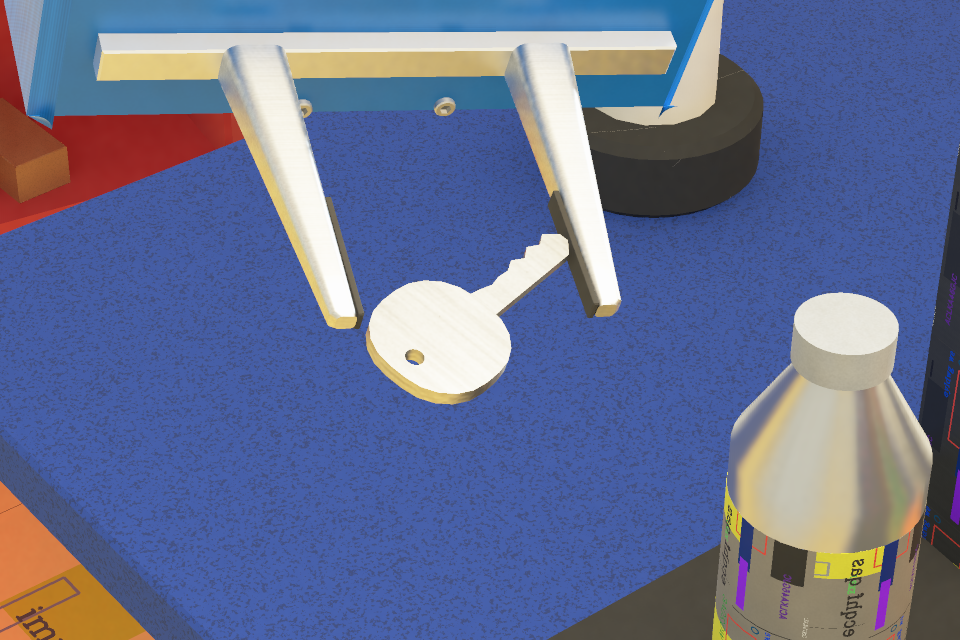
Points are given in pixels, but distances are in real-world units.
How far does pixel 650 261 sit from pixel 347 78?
465 mm

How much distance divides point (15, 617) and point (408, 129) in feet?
2.87

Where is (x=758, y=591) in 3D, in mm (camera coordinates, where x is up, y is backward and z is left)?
(-82, -761, -84)

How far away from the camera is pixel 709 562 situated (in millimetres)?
872

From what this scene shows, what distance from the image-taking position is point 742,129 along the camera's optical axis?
3.392 feet

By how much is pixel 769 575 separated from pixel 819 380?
6.7 centimetres

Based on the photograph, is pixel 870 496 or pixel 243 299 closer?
pixel 870 496

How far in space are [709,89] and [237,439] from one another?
25.6 cm

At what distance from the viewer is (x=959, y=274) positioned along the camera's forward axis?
0.82 m

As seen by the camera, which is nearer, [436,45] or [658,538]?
[436,45]

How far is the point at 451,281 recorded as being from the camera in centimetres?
100.3

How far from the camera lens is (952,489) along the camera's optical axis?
2.815ft

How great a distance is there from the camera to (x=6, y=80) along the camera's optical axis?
2363 mm

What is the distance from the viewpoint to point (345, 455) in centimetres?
91.6

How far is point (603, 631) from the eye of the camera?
0.84m

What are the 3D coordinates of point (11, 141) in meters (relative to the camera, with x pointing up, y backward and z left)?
(0.160, -2.270, 0.421)

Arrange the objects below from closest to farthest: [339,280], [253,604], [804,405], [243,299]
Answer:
[339,280] < [804,405] < [253,604] < [243,299]
